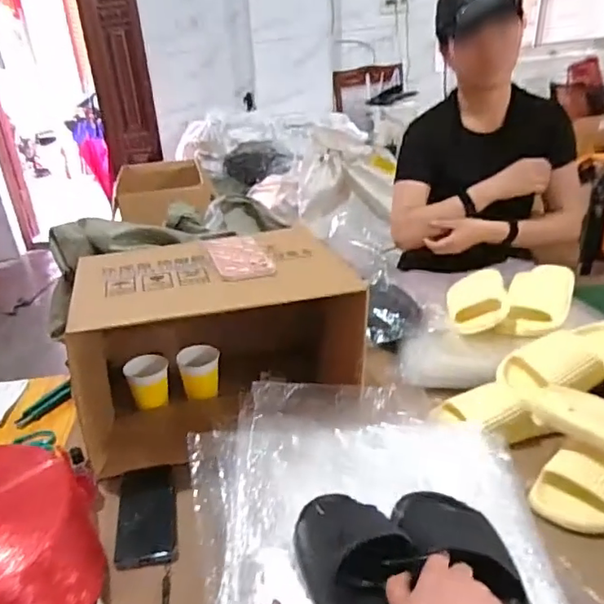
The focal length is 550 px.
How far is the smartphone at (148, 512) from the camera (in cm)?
73.4
